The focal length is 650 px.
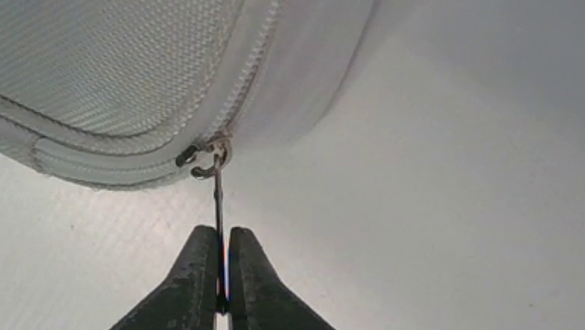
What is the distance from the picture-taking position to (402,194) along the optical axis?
22.1 cm

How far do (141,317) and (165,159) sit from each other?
0.196 feet

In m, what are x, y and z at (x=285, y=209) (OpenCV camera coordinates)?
(-0.003, 0.016, 0.235)

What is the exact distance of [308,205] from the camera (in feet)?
0.760

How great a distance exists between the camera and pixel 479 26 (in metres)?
0.206

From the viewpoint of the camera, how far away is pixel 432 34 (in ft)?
0.692

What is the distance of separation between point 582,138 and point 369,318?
0.296 ft

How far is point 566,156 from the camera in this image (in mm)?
204

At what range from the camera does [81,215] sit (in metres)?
0.264

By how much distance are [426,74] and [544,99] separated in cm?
3.6

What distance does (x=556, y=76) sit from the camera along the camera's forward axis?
7.94 inches

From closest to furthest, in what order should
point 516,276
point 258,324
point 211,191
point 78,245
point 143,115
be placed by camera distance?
1. point 258,324
2. point 143,115
3. point 516,276
4. point 211,191
5. point 78,245

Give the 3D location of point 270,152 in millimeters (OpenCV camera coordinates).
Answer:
(-8, -5, 233)

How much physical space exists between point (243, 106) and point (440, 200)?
95mm

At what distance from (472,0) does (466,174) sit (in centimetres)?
5.4

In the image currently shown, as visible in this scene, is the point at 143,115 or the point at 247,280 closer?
the point at 247,280

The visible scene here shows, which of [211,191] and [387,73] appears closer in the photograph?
[387,73]

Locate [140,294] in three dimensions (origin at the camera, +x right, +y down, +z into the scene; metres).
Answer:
(-0.062, 0.053, 0.260)

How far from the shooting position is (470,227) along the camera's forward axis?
0.215 m

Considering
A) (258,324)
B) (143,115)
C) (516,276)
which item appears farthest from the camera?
(516,276)

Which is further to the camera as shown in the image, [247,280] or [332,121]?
[332,121]

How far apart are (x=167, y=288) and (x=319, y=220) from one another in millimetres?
131

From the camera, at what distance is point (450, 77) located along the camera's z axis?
0.693ft
